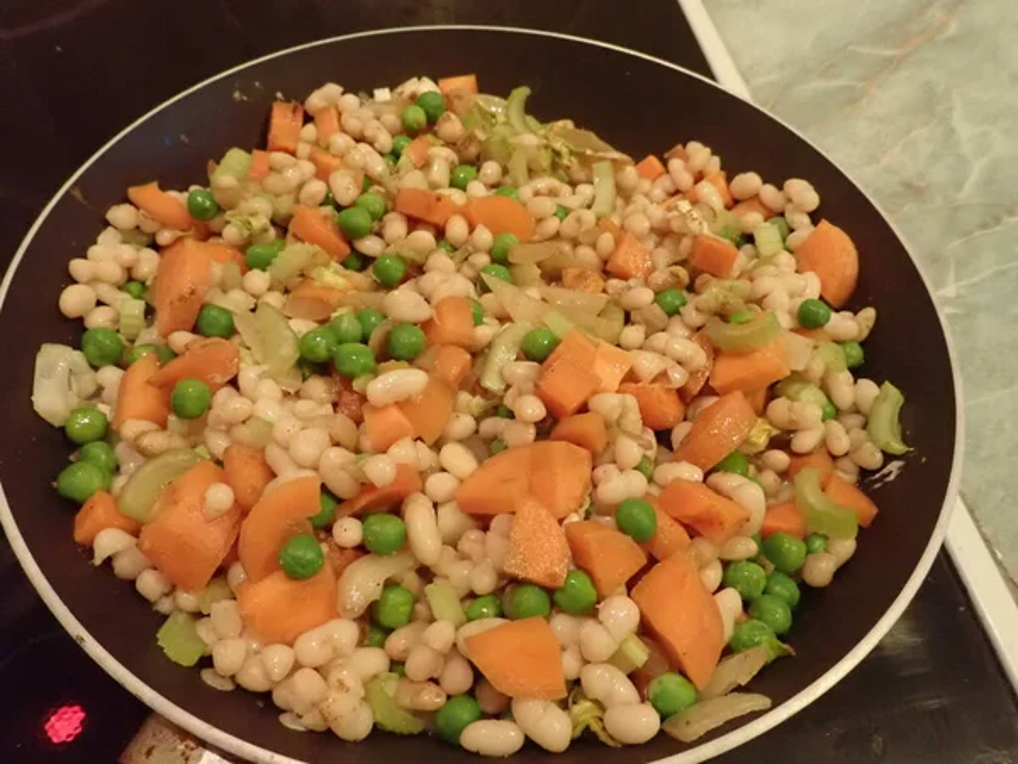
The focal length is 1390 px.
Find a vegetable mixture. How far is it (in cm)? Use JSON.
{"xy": [469, 423], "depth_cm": 36.0}
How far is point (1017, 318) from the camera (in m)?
0.437
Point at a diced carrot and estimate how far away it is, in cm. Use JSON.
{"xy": [682, 617], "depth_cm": 32.7}
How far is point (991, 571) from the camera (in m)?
0.373
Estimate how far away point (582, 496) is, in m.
0.343
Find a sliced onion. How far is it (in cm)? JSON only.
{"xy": [713, 715], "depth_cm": 31.6}
